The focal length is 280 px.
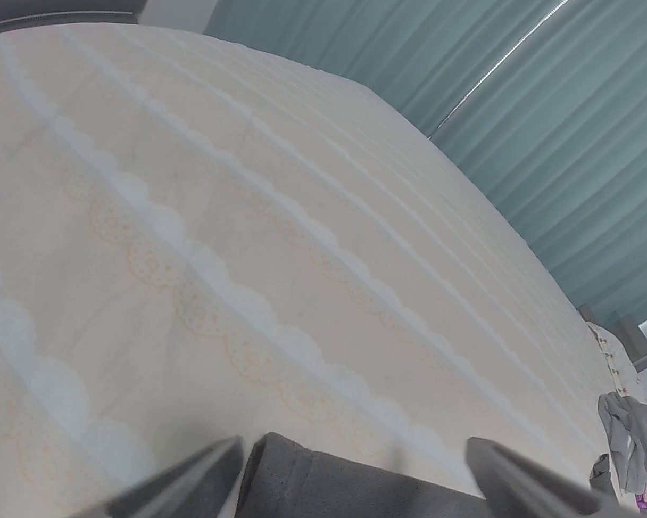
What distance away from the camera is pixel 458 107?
1212 millimetres

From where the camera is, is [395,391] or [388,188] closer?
[395,391]

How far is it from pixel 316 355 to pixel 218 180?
0.12 m

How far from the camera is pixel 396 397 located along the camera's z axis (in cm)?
12.9

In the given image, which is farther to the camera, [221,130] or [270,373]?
[221,130]

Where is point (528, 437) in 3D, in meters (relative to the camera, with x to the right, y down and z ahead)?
(0.174, 0.146, 0.164)

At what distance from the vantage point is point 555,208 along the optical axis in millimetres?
1162

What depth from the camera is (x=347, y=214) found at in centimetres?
22.4

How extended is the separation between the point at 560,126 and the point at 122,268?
1.64 metres

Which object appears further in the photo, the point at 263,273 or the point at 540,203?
the point at 540,203

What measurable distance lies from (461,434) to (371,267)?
126mm

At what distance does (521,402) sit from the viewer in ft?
0.63

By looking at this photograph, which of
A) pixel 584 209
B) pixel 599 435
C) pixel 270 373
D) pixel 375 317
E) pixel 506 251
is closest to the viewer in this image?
pixel 270 373

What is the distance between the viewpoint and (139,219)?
120mm

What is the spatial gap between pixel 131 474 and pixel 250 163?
19.2 cm

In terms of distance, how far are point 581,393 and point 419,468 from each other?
48.1 cm

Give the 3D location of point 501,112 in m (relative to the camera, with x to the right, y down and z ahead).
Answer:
(0.824, -0.749, 1.125)

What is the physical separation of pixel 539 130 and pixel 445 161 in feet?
2.40

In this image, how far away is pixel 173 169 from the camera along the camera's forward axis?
0.15 m

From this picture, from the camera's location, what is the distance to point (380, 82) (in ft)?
4.38

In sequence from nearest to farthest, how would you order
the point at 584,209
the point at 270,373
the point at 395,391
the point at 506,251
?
the point at 270,373
the point at 395,391
the point at 506,251
the point at 584,209

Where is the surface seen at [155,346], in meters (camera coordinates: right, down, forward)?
(-0.062, 0.029, 0.089)

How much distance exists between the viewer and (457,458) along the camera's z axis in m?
0.12
